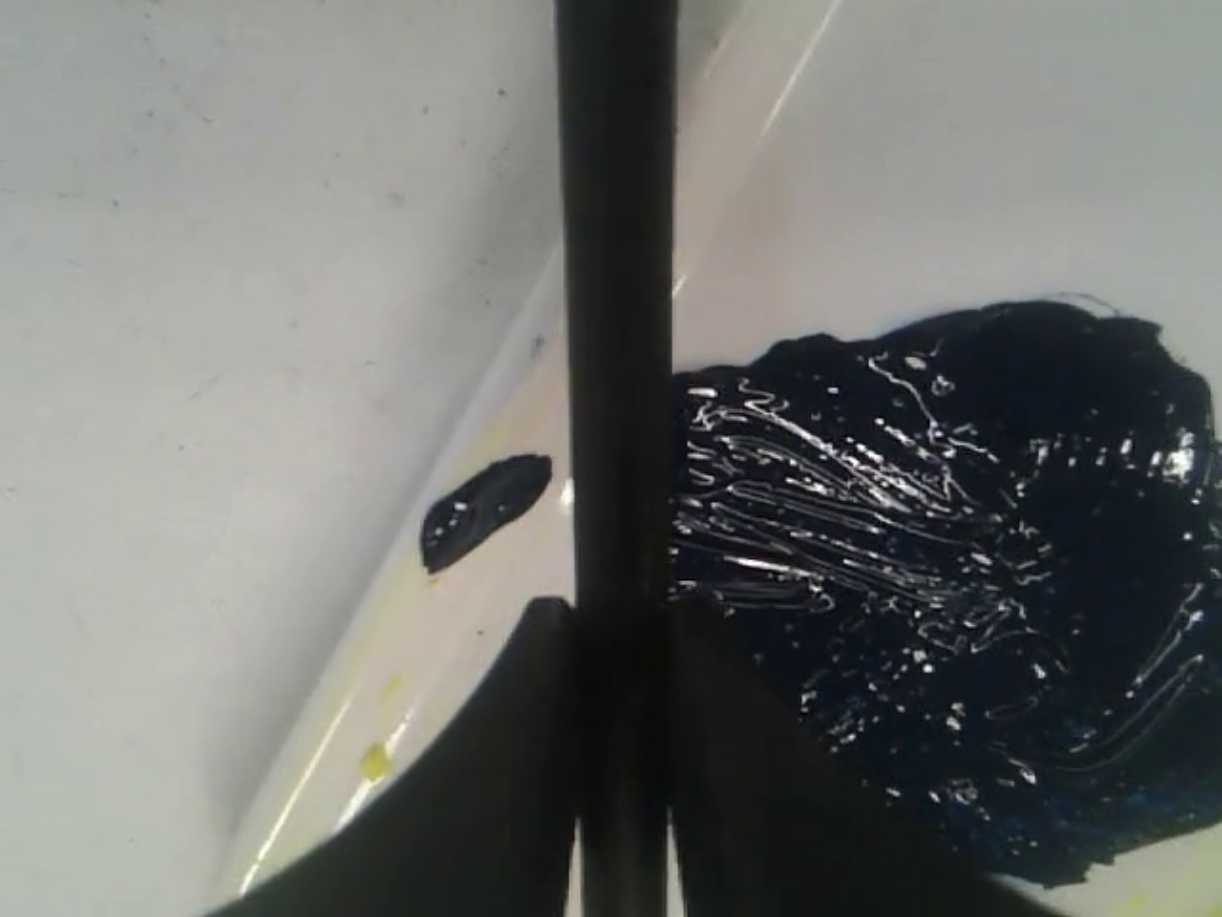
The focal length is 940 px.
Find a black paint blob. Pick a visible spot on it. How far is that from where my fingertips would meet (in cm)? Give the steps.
Where the fingertips would meet: pixel (621, 666), depth: about 12.0 cm
Black paint blob: pixel (506, 488), depth: about 15.1 cm
Forward = object depth - fingertip depth = 15.1 - 12.0 = 3.1 cm
Right of the fingertips: about -1.8 cm
Down from the fingertips: about -2.0 cm
Distance = sqrt(forward^2 + right^2 + down^2) = sqrt(3.1^2 + (-1.8)^2 + (-2.0)^2) = 4.1 cm
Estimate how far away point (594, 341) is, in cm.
9.3
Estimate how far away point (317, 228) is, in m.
0.140
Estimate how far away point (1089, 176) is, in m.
0.134
